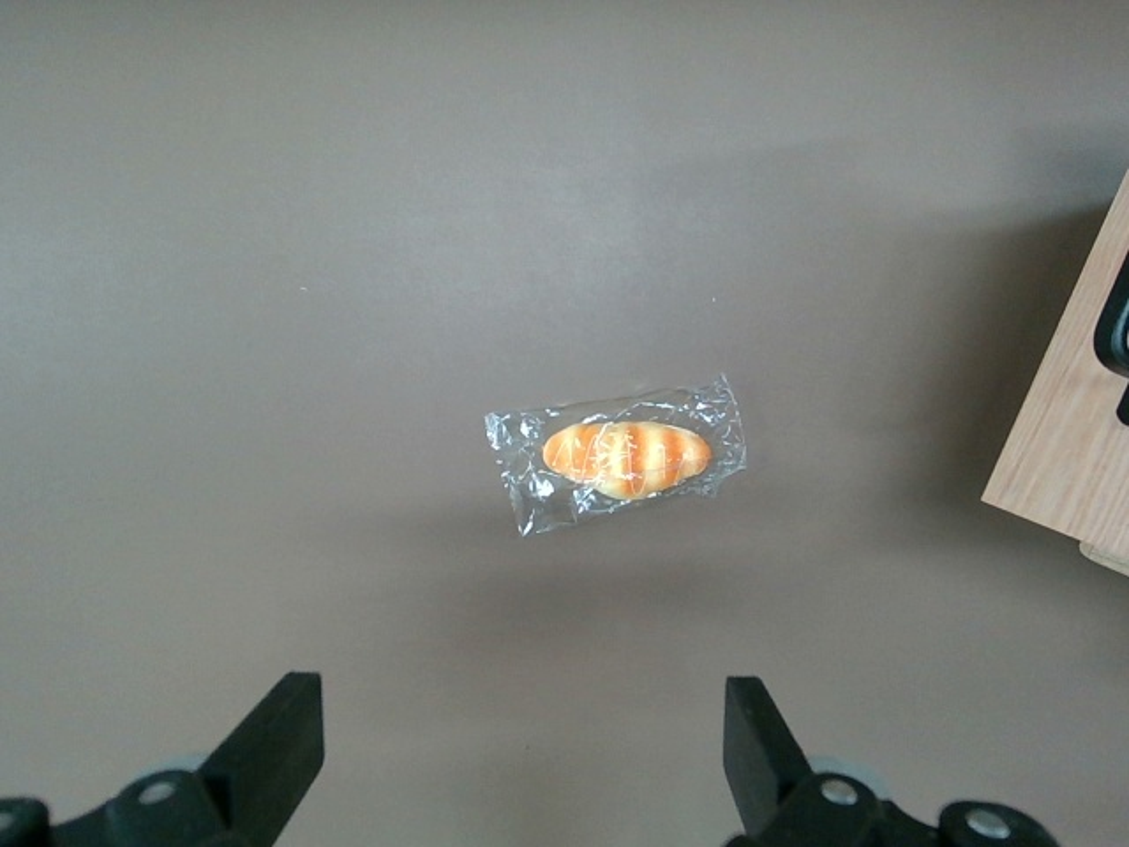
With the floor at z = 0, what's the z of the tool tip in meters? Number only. 0.40
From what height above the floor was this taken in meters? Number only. 0.56
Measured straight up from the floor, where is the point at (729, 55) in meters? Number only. 0.00
